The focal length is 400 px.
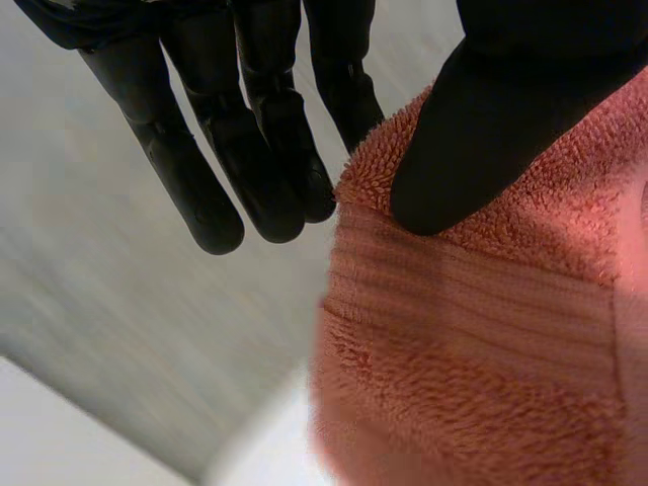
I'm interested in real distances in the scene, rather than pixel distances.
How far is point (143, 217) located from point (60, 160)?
0.401 ft

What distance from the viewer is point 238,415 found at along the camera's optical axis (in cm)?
61.3

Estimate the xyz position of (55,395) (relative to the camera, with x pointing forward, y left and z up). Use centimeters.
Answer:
(51.9, 35.6, -19.7)

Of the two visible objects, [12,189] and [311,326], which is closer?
[12,189]

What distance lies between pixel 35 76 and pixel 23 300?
11.29 inches

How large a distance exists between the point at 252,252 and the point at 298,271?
0.251 ft

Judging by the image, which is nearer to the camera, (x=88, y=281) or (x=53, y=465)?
(x=53, y=465)

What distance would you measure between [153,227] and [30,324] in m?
0.201

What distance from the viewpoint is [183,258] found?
568 mm

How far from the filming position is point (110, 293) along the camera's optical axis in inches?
21.45

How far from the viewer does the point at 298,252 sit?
24.23 inches

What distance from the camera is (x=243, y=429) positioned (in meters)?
0.617

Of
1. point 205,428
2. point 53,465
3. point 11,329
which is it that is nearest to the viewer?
point 53,465

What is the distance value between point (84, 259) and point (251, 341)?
10.19 inches

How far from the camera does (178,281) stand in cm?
56.9

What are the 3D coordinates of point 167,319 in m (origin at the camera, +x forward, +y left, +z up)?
(0.570, 0.226, -0.105)

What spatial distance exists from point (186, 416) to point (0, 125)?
46.2 centimetres

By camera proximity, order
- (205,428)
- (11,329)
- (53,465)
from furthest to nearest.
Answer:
(205,428)
(11,329)
(53,465)

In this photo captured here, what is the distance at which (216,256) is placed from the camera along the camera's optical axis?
1.904 ft

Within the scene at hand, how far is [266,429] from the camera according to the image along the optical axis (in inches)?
24.24

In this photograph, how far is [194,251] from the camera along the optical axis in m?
0.571

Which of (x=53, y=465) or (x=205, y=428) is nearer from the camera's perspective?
(x=53, y=465)

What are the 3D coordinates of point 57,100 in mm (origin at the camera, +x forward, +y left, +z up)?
(504, 343, 187)
